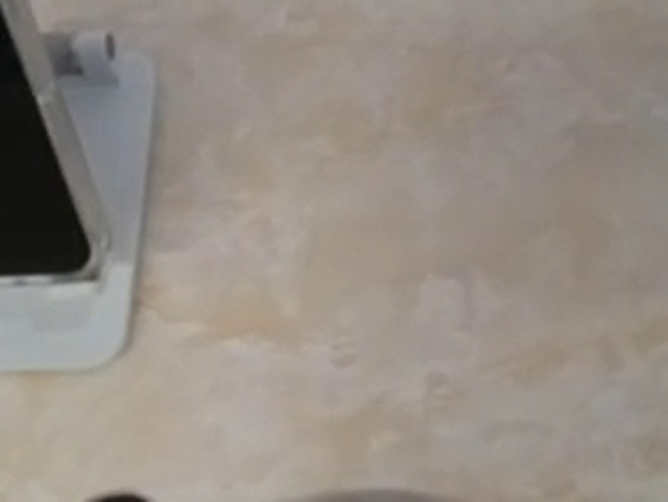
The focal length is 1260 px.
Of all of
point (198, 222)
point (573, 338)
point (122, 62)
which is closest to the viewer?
point (573, 338)

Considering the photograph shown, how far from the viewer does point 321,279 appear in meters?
0.369

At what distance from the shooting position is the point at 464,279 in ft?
1.184

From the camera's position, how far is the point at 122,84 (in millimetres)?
410

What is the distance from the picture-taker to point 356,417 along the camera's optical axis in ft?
1.147

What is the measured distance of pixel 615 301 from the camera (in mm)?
350

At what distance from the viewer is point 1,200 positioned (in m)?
0.327

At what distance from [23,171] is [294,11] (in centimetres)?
13.0

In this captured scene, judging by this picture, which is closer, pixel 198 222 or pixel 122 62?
pixel 198 222

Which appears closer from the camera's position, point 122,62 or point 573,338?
point 573,338

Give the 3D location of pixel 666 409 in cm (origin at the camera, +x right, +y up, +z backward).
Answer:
(8.9, -4.3, -33.4)

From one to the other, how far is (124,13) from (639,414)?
0.219m

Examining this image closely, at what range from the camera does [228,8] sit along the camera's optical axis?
41.8 centimetres

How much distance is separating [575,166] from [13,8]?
0.172 m

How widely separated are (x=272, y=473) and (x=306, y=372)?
0.031 metres

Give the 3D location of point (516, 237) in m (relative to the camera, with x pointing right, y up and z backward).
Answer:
(0.053, 0.004, -0.364)

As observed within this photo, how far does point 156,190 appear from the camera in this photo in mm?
393

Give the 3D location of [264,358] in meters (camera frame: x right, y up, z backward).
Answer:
(-0.020, -0.031, -0.362)

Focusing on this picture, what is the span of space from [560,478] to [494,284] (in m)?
0.059

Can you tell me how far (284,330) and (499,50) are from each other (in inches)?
4.39

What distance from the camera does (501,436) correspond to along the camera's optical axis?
33.9 centimetres

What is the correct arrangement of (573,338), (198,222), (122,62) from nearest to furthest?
(573,338), (198,222), (122,62)
